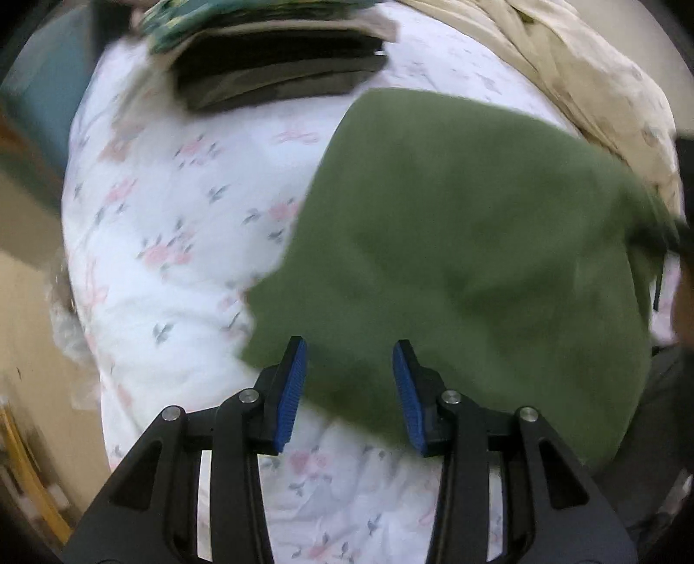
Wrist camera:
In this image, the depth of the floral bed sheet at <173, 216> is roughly 193 mm.
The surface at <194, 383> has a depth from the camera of 156 mm.
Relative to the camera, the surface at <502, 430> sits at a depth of 63 mm.
